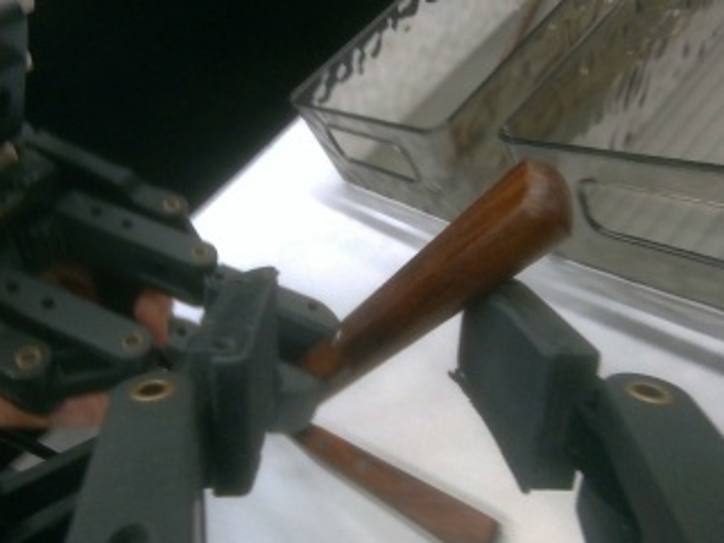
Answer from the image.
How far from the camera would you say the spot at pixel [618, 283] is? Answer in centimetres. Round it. 23 cm
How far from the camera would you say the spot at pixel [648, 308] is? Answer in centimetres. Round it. 21 cm
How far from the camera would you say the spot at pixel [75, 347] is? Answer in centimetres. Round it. 11 cm
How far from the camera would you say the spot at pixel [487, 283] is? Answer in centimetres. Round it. 7 cm
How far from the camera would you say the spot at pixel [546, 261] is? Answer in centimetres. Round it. 25 cm
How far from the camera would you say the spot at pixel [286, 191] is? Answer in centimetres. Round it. 42 cm
